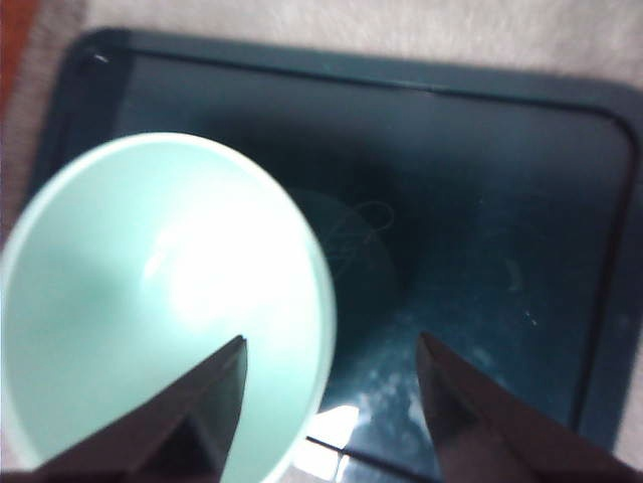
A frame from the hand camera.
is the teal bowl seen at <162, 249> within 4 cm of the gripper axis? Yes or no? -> no
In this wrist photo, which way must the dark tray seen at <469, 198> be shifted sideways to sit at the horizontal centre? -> left
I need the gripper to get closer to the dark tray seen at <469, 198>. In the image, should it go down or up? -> up
